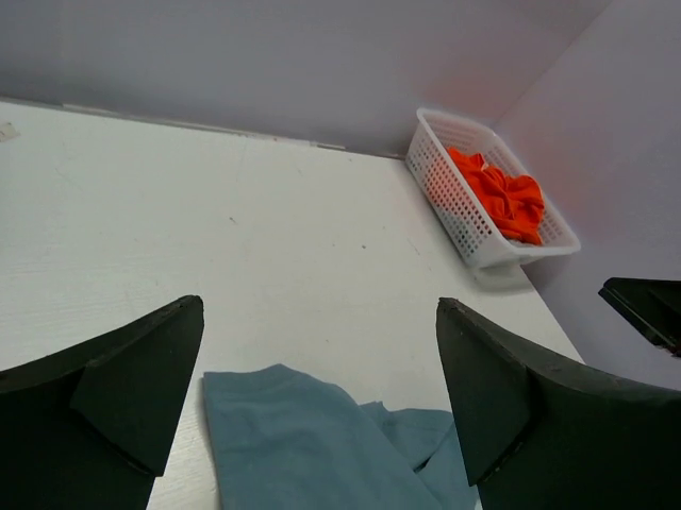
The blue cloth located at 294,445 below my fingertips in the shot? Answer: Yes
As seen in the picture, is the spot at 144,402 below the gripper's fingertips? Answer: Yes
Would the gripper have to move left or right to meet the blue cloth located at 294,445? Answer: Left
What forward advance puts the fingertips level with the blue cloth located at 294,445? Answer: About 35 mm
